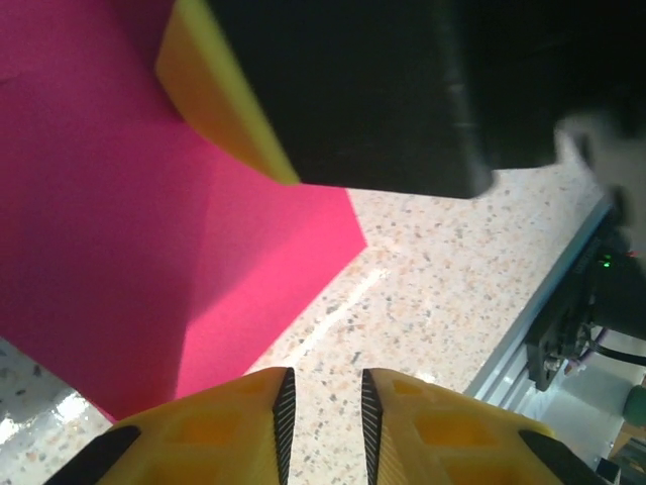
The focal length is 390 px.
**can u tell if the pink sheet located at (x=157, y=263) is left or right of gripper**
left

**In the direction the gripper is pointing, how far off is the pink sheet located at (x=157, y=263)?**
~1.7 centimetres

